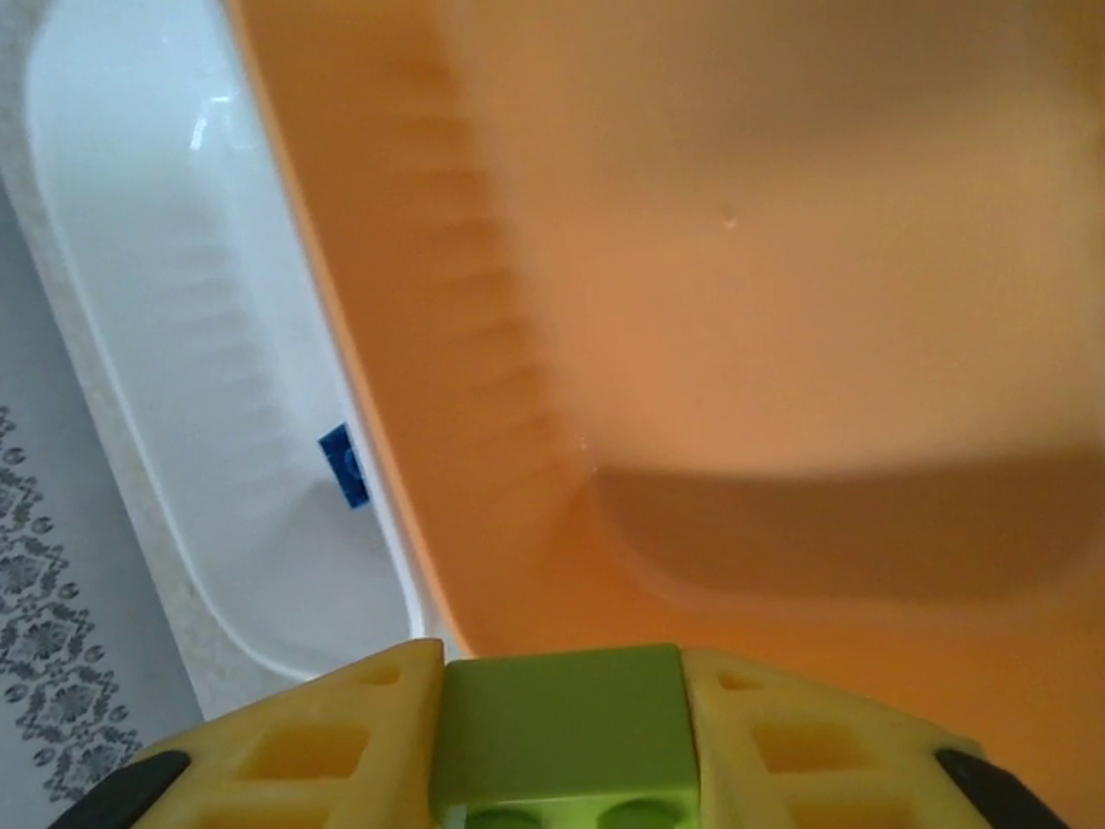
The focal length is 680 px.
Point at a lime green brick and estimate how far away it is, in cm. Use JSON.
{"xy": [558, 741], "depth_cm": 7.6}
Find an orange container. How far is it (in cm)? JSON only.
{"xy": [712, 292], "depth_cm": 17.7}
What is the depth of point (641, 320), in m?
0.192
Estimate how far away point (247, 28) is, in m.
0.161
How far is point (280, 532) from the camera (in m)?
0.320
